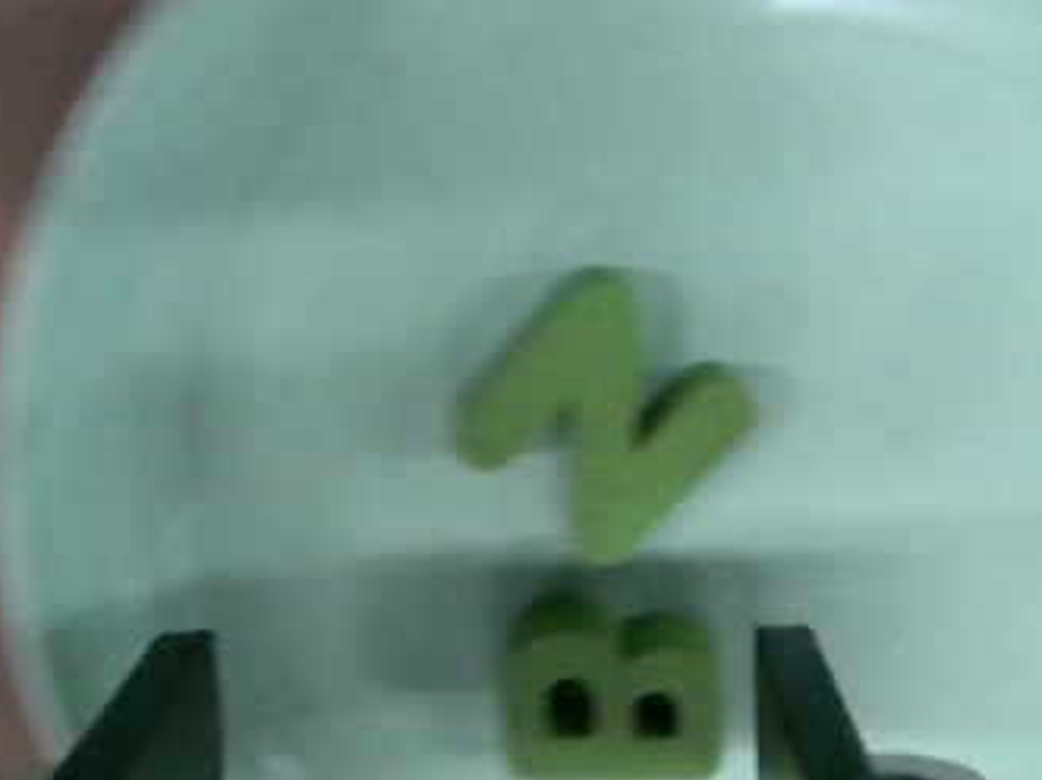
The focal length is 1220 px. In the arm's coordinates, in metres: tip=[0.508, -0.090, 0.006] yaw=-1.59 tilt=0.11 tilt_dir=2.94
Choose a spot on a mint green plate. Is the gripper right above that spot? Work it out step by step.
Mint green plate: at (1021, 83)
Spot straight below the gripper: (488, 645)
Error right in the image ≈ 0.069 m
Error up in the image ≈ 0.078 m
Image right, in the arm's axes = (cos(yaw), sin(yaw)) = (cos(-1.59), sin(-1.59)) = (-0.019, -1.000)
Image up, in the arm's axes = (-sin(yaw), cos(yaw)) = (1.000, -0.019)
Move = error right * image right + error up * image up = 0.069 * (-0.019, -1.000) + 0.078 * (1.000, -0.019) = (0.077, -0.070) m
New position = tip + move = (0.508, -0.090) + (0.077, -0.070) = (0.585, -0.160) m
Distance to move = sqrt(0.077^2 + (-0.070)^2) = 0.104 m
Lined up (within 0.02 m)? 0.104 >= 0.02, so no
